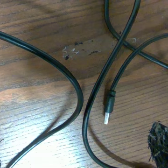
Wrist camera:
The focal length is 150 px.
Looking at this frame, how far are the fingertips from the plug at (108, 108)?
0.08 meters

